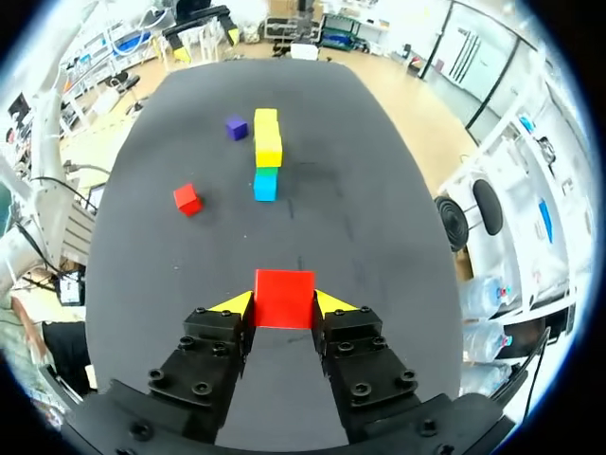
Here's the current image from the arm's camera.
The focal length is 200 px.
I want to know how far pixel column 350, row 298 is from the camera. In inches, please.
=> About 9.8 in
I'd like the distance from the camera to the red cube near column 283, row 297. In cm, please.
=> About 10.1 cm
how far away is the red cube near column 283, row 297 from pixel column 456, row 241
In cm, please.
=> About 111.5 cm
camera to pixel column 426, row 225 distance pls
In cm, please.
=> About 30.7 cm
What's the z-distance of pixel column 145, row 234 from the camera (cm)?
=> About 25.6 cm
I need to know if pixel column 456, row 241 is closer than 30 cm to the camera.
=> No
